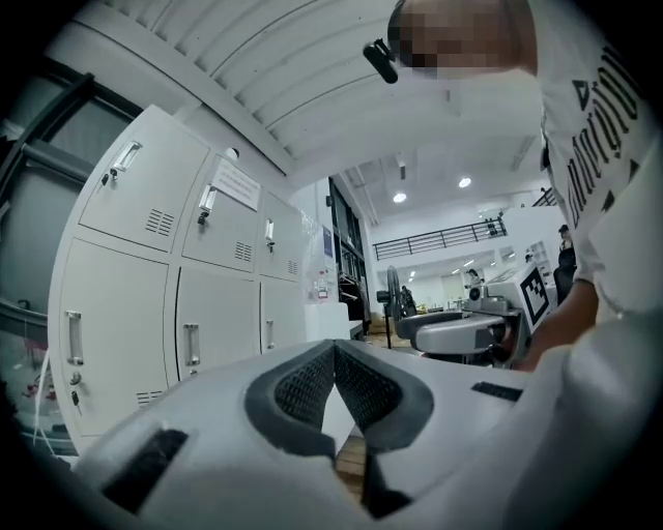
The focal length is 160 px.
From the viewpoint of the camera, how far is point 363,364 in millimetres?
75

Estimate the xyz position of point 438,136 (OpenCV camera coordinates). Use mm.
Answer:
(1009, -1207, 1049)

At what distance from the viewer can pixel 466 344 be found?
114 mm

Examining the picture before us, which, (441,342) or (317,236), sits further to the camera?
(317,236)

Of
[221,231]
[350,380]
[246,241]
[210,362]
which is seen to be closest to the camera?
[350,380]

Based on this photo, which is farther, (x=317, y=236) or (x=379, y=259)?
(x=379, y=259)

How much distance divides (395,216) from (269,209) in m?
6.870

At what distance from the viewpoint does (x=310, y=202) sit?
2.113 meters

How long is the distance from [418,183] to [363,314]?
5.287 m

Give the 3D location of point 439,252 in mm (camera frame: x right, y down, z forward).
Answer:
(4381, -493, 5587)

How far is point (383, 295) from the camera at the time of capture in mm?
1889

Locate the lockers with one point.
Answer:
(155, 311)

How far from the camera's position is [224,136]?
910 mm

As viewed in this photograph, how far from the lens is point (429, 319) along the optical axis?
177 mm

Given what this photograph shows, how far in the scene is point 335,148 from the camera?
143.9cm

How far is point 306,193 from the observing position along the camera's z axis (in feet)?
6.720

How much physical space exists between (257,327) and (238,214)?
1.409ft

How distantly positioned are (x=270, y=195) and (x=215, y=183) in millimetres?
299
